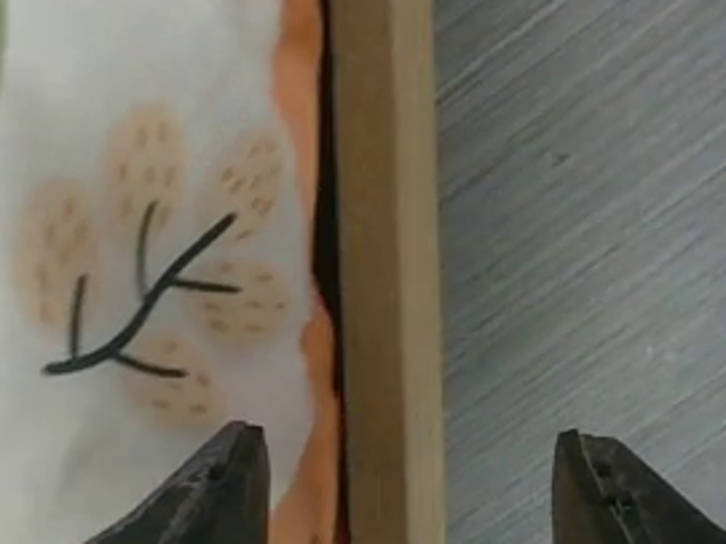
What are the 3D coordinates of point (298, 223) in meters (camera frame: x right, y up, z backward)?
(-0.008, 0.006, -0.153)

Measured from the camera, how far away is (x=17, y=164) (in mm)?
134

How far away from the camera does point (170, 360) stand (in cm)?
14.8

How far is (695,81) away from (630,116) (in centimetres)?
1.7

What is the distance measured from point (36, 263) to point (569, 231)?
164 millimetres

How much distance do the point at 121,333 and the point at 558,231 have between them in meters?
0.154

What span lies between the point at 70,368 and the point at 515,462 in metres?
0.164

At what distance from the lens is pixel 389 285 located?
0.170m

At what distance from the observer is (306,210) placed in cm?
15.4

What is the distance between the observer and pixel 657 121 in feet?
0.888

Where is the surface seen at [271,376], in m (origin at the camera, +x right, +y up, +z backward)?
(-0.012, -0.014, -0.156)

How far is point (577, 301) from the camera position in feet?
0.913

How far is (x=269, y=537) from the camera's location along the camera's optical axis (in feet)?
0.518

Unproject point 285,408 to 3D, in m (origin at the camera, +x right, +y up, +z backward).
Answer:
(-0.010, -0.019, -0.158)

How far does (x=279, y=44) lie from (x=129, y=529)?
0.224 feet

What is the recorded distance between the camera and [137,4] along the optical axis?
134 millimetres

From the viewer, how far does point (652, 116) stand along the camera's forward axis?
0.889ft

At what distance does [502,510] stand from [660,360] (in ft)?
0.178
